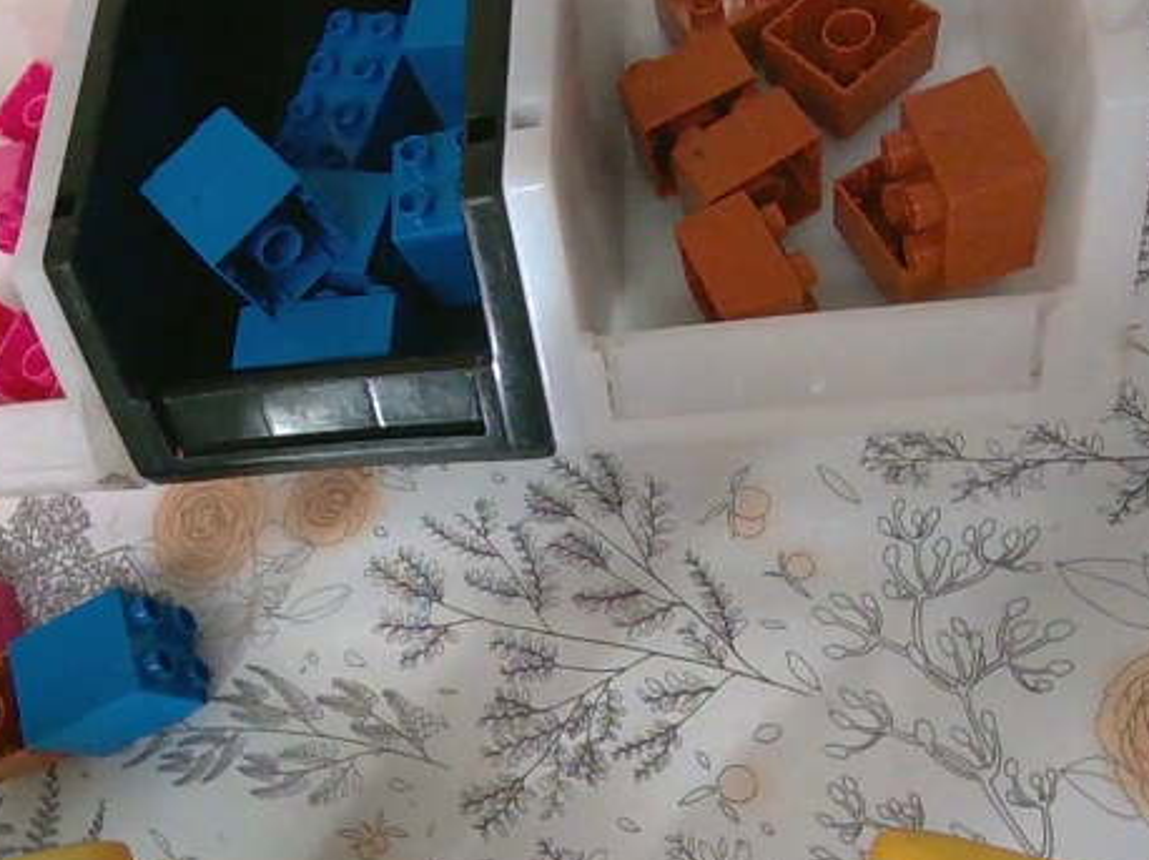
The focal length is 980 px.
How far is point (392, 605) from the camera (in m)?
0.274
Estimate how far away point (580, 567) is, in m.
0.260
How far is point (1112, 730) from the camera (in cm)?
21.0
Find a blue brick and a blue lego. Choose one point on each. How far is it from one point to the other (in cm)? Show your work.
Blue brick: pixel (114, 668), depth ≈ 25.9 cm
Blue lego: pixel (229, 196), depth ≈ 24.7 cm
Offset in the image plane ≈ 12.6 cm
Depth offset = 25.9 - 24.7 = 1.2 cm
Distance = √(offset in the image plane² + depth offset²) = √(12.6² + 1.2²) = 12.7 cm
